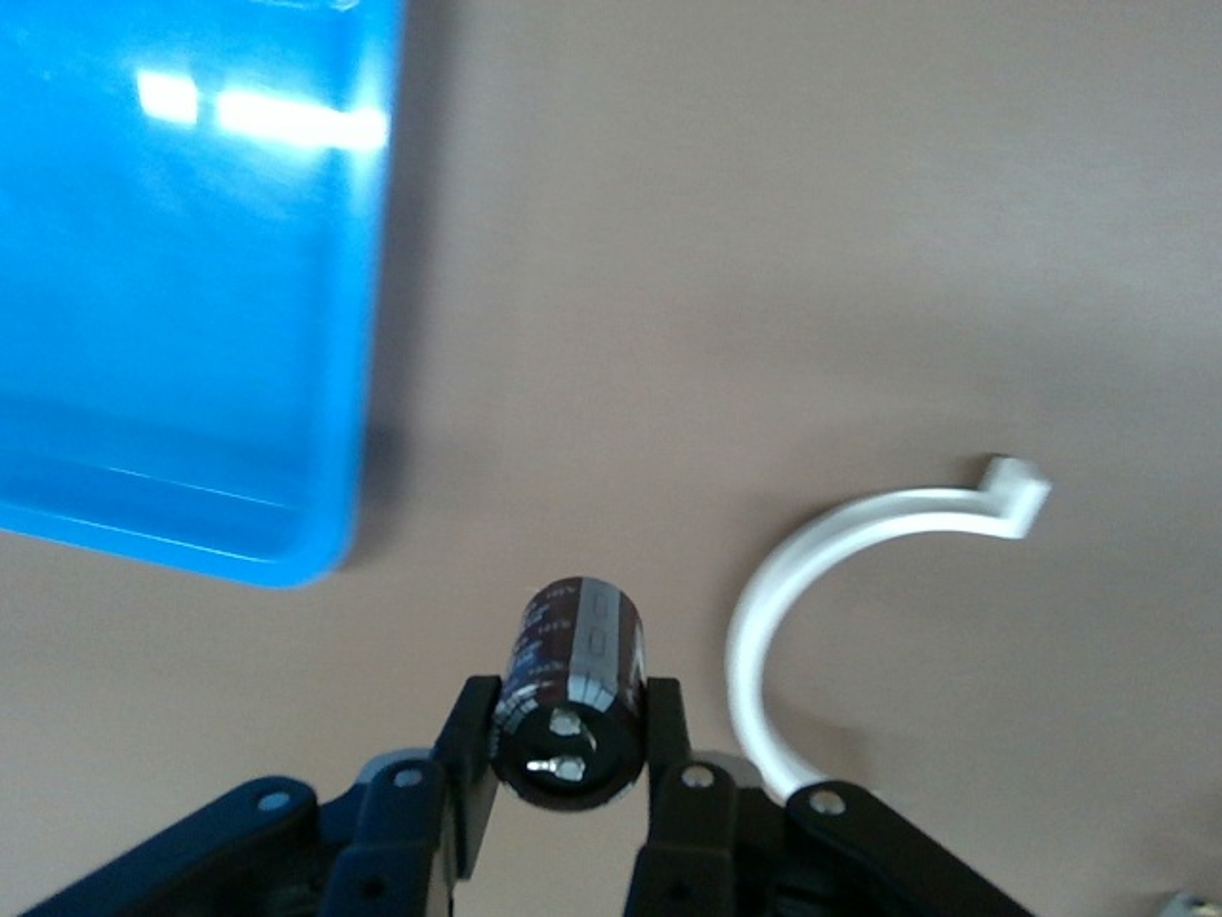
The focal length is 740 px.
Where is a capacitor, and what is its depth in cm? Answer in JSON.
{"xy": [569, 707], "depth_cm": 13.1}
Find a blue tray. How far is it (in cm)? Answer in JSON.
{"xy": [193, 144], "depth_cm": 28.4}
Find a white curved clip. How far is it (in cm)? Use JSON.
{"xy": [999, 511], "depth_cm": 28.4}
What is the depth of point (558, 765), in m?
0.133
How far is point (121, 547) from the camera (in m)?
0.306
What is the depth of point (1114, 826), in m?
0.349
